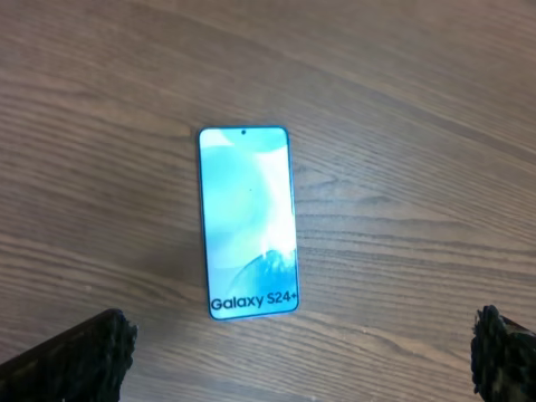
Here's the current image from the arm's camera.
- Do you know how far the fingertips are from the phone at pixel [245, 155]?
- 22.3 cm
